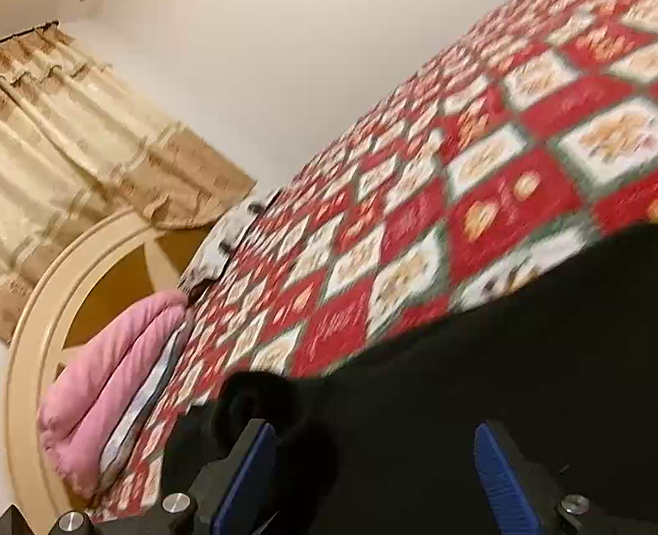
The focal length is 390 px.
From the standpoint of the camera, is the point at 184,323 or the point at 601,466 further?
the point at 184,323

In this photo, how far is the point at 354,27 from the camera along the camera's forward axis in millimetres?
1943

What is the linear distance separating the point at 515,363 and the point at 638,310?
0.051 metres

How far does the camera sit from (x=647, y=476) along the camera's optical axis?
0.067 meters

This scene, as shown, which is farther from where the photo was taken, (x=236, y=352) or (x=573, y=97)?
(x=236, y=352)

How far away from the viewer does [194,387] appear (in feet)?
1.878

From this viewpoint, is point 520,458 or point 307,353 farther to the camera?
point 307,353

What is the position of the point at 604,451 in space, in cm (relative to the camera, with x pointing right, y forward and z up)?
(8.1, 8.2, -5.2)

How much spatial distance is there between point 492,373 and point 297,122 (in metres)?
2.371

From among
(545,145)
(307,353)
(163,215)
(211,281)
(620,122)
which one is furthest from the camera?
(163,215)

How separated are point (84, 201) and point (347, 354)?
1617 millimetres

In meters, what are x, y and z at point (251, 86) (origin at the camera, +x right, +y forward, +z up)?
(-0.505, 2.213, 1.145)

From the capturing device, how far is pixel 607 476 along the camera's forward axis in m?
0.076

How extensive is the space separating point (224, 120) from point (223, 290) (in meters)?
1.788

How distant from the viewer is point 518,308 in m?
0.141

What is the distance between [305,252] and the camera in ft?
1.882

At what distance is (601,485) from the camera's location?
0.076 meters

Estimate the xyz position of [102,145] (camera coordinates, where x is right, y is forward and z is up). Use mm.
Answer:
(-1124, 1612, 641)

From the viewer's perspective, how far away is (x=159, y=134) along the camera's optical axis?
6.015 ft

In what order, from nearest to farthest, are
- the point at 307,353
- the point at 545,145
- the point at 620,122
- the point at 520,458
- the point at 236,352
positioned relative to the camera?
the point at 520,458 → the point at 620,122 → the point at 545,145 → the point at 307,353 → the point at 236,352

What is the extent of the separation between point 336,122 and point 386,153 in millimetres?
1742

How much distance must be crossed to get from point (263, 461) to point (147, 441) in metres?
0.701

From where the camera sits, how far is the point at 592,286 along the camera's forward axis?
0.119 metres
